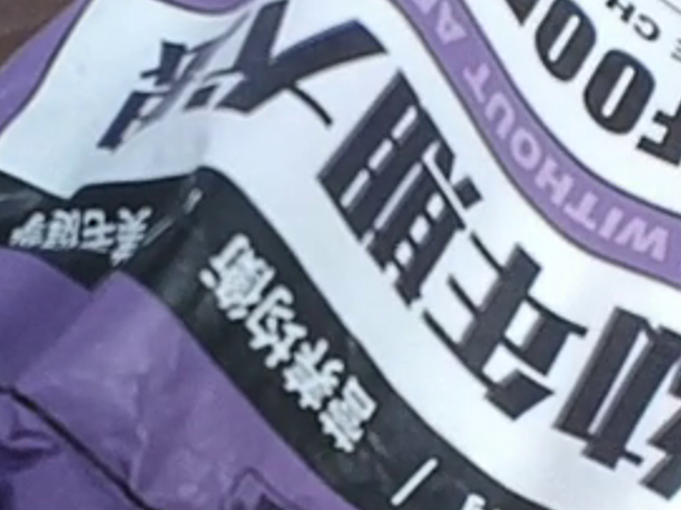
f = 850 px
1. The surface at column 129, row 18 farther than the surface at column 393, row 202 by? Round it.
approximately 0.03 metres
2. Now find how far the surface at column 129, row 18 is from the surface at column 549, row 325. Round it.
approximately 0.09 metres
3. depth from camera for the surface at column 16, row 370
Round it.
approximately 0.10 metres
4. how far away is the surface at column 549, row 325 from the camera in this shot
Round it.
approximately 0.13 metres
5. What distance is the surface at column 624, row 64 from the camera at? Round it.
approximately 0.15 metres
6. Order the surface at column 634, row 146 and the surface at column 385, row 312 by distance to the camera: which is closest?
the surface at column 385, row 312
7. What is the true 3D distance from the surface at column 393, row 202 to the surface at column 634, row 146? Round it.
approximately 0.05 metres
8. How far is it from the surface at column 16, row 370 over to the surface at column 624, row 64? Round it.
approximately 0.12 metres
